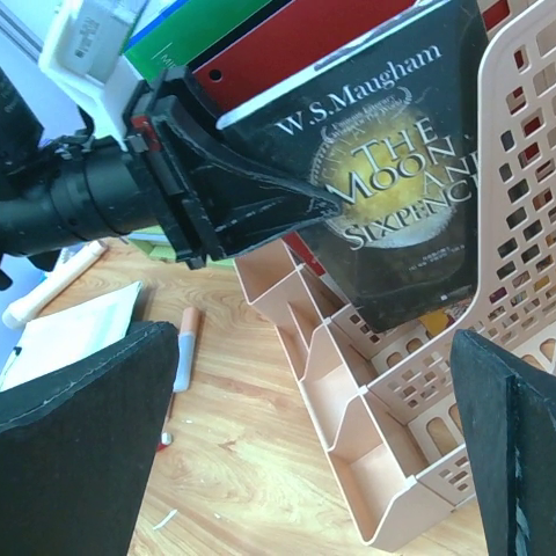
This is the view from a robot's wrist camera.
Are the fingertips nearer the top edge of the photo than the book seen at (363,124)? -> No.
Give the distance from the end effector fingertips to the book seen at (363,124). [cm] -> I'd put it at 17 centimetres.
